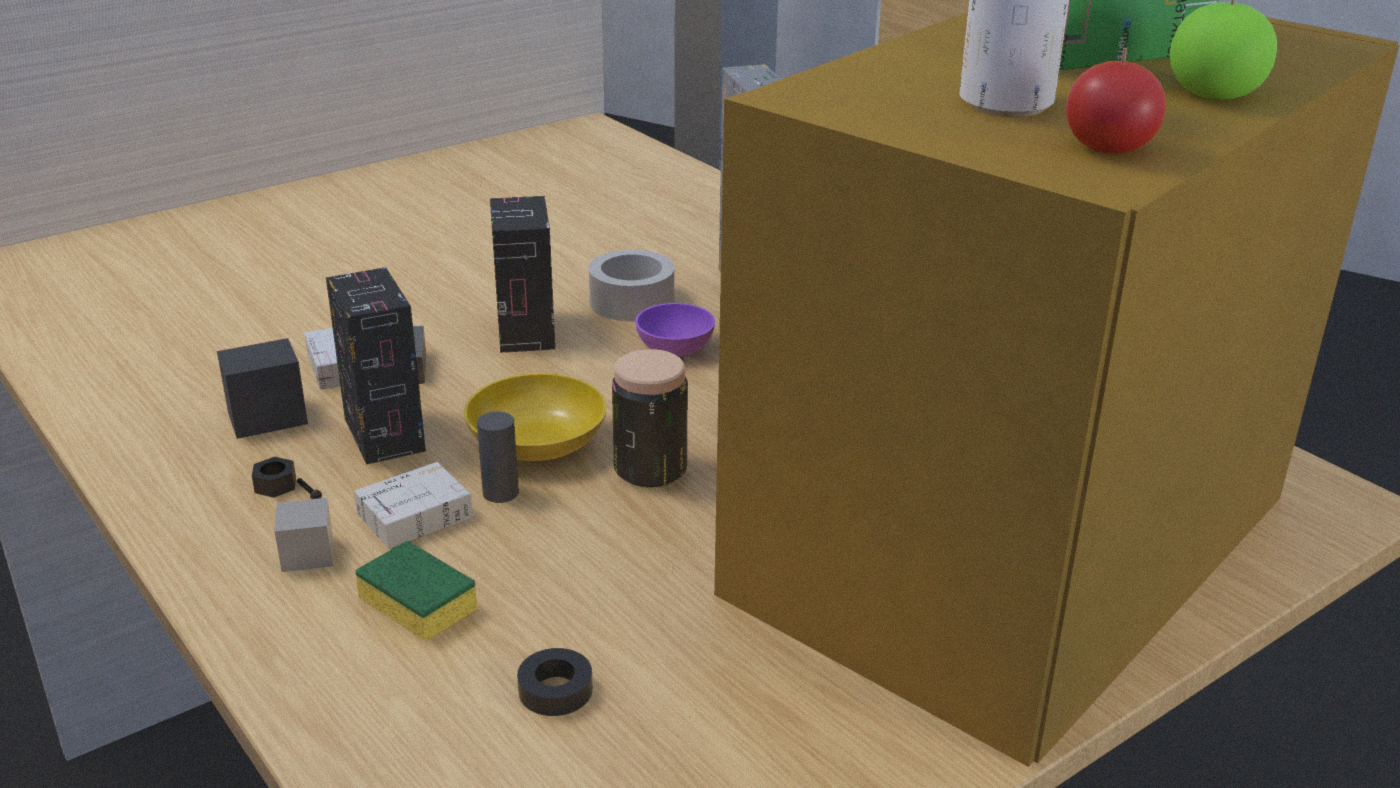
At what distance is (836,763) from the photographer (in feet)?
3.509

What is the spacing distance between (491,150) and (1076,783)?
1.376 meters

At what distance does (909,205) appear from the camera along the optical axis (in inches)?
37.19

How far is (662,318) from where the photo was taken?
5.474 feet

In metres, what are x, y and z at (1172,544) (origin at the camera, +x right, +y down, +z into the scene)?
(0.388, 0.124, 1.150)

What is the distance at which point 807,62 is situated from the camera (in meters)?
4.558

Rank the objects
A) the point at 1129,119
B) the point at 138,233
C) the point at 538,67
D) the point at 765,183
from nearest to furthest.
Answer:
the point at 1129,119, the point at 765,183, the point at 138,233, the point at 538,67

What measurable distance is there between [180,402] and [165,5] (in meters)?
0.653

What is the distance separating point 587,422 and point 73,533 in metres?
1.056

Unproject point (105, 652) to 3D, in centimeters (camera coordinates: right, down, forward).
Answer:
(-94.5, 41.1, 222.5)

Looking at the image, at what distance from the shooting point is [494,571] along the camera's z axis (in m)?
1.273

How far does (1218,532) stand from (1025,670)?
0.322 meters

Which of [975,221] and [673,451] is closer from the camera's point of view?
[975,221]

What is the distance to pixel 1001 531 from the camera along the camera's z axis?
0.998 metres

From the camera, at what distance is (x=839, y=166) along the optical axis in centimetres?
97.2

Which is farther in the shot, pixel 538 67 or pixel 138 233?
pixel 538 67

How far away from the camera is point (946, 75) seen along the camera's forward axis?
107.5 cm
